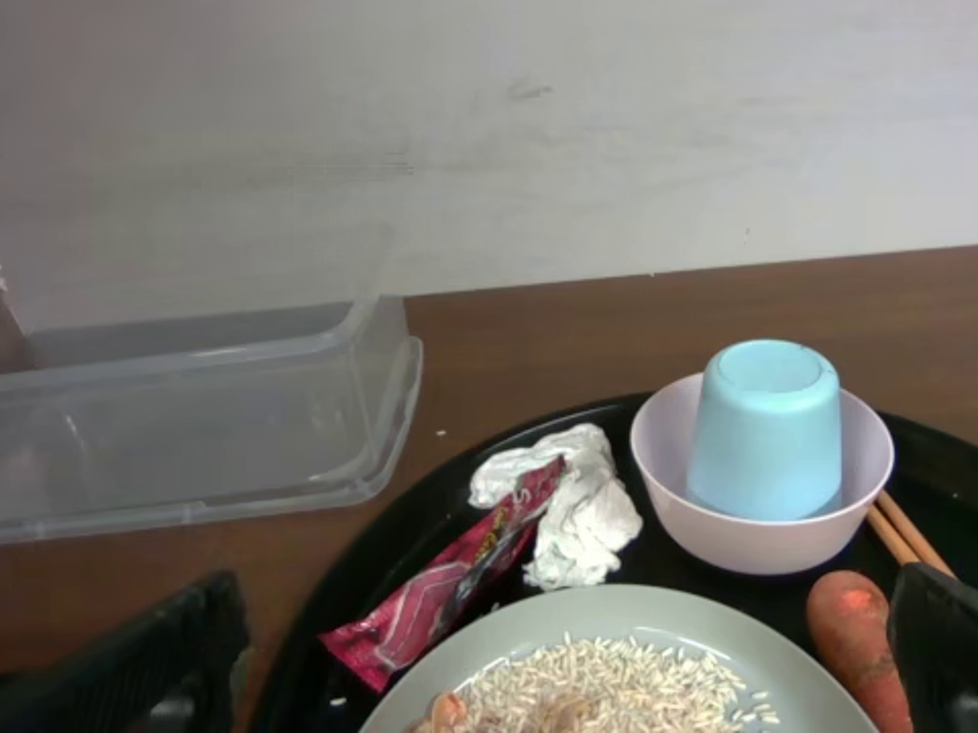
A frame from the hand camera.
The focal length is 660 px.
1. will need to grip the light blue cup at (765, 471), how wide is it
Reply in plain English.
Probably around 6.1 cm.
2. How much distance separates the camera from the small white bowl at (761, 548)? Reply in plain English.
I'd estimate 28.2 cm.
